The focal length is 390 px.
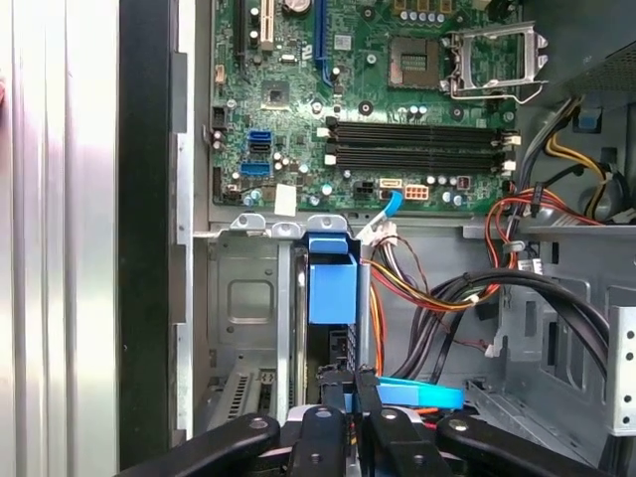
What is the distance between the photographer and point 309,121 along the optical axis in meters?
0.310

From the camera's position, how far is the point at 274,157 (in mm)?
301

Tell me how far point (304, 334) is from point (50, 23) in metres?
0.327

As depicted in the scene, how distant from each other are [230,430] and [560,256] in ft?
0.843

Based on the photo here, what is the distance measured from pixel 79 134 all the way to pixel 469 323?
364mm

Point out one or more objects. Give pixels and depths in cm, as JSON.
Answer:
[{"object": "disk", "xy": [332, 287], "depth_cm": 17.5}, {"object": "green motherboard", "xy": [379, 89], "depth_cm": 31.4}]

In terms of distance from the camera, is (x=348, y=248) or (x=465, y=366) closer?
(x=348, y=248)

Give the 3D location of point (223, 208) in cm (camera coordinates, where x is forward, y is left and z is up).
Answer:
(31.2, 7.5, 2.8)

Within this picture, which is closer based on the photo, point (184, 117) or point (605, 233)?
point (184, 117)

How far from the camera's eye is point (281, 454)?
0.329 ft

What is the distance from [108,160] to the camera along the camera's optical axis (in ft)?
1.045

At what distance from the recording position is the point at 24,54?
0.309 m

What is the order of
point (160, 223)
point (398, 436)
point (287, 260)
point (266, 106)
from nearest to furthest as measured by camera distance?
point (398, 436)
point (160, 223)
point (287, 260)
point (266, 106)

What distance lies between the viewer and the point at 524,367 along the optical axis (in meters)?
0.307

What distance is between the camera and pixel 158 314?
0.153m

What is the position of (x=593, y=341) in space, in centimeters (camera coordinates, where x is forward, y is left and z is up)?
(21.6, -15.3, -5.4)

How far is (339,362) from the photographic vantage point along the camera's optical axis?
18.2cm

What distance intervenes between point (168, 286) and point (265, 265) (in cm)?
17.4
